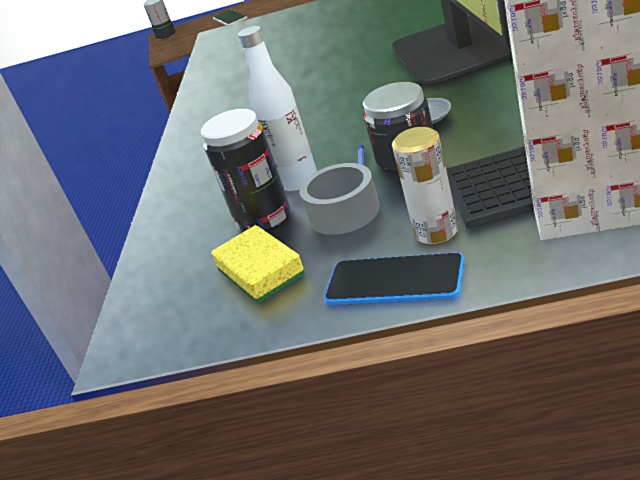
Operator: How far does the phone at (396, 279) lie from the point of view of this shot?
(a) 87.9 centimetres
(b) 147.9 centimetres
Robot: (a)
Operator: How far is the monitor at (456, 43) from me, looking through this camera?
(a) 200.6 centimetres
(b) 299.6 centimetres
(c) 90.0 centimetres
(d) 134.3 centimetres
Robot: (d)
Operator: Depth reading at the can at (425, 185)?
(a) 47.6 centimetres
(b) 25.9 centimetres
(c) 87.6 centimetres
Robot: (c)
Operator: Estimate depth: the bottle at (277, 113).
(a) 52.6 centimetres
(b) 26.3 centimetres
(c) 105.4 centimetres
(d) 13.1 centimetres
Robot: (c)
